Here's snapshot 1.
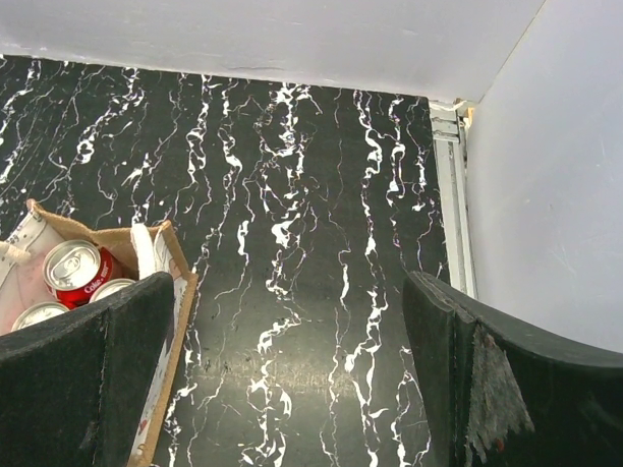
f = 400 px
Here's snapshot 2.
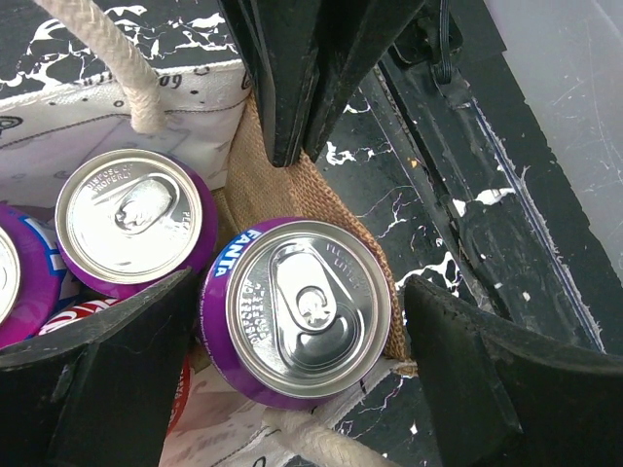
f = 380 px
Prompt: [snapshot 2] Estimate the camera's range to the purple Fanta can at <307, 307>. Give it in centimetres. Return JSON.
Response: {"estimate_cm": 11.2}

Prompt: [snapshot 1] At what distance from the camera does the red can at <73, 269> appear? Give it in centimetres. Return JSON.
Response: {"estimate_cm": 38.9}

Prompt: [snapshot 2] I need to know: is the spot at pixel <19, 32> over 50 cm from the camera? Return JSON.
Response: {"estimate": false}

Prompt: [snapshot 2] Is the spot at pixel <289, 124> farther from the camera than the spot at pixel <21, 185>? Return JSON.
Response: {"estimate": false}

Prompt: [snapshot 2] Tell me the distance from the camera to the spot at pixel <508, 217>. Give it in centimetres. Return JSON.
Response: {"estimate_cm": 32.7}

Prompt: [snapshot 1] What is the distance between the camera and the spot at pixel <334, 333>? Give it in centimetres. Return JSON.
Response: {"estimate_cm": 50.2}

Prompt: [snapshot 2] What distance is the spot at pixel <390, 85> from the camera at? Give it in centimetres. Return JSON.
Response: {"estimate_cm": 32.7}

